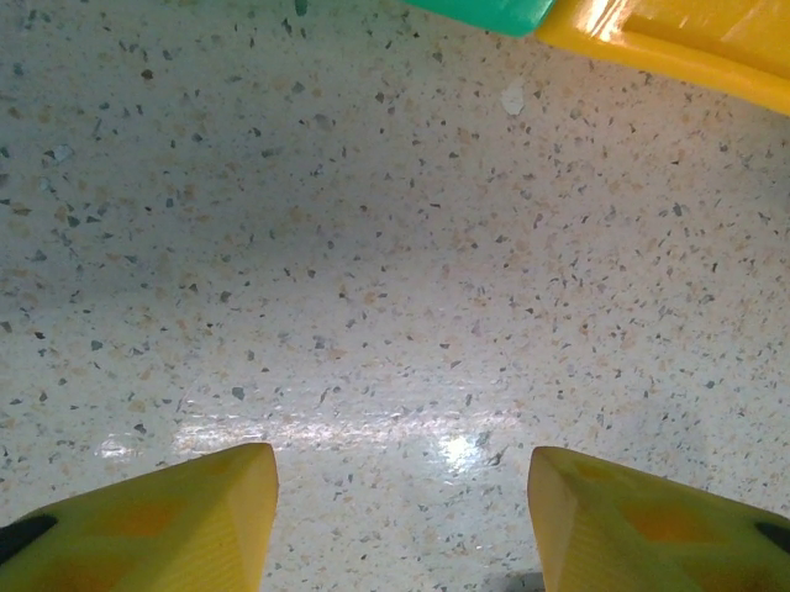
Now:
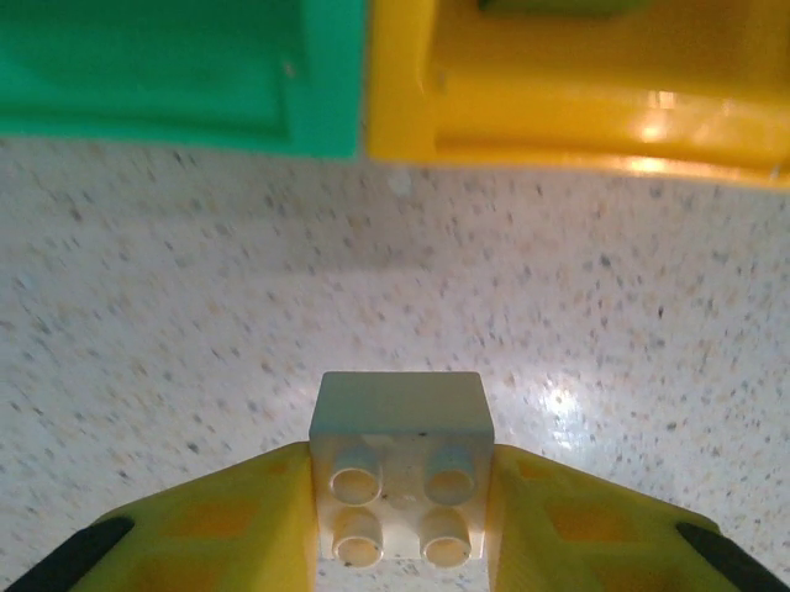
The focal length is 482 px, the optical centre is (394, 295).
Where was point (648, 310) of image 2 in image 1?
[705, 263]
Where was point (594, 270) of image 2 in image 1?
[667, 219]
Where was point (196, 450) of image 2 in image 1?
[242, 399]
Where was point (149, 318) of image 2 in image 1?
[215, 221]
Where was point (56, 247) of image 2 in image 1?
[110, 113]
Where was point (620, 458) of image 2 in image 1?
[666, 416]
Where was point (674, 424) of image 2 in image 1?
[712, 383]
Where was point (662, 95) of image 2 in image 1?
out of view
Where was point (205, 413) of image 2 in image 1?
[261, 350]
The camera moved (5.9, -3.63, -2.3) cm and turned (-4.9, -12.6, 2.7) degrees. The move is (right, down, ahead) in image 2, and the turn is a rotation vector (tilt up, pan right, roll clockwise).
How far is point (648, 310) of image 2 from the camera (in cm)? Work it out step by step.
In image 1: (705, 263)
Lens distortion: small
Without the rotation = (705, 263) rotated by (4.9, 12.6, -2.7) degrees = (885, 190)
Shift in x = 885 - 648 = 237 px
Pixels from centre = 885 - 394 = 491 px
Depth = (focal length × move right - pixels from centre × move ahead) / shift = (482 × 5.9 - 491 × (-2.3)) / 237 = (2843.8 - (-1129.3)) / 237 = 3973.1 / 237 = 16.8 cm
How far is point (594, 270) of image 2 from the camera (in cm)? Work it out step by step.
In image 1: (667, 219)
Lens distortion: small
Without the rotation = (667, 219) rotated by (4.9, 12.6, -2.7) degrees = (832, 140)
Shift in x = 832 - 594 = 238 px
Pixels from centre = 832 - 394 = 438 px
Depth = (focal length × move right - pixels from centre × move ahead) / shift = (482 × 5.9 - 438 × (-2.3)) / 238 = (2843.8 - (-1007.4)) / 238 = 3851.2 / 238 = 16.2 cm
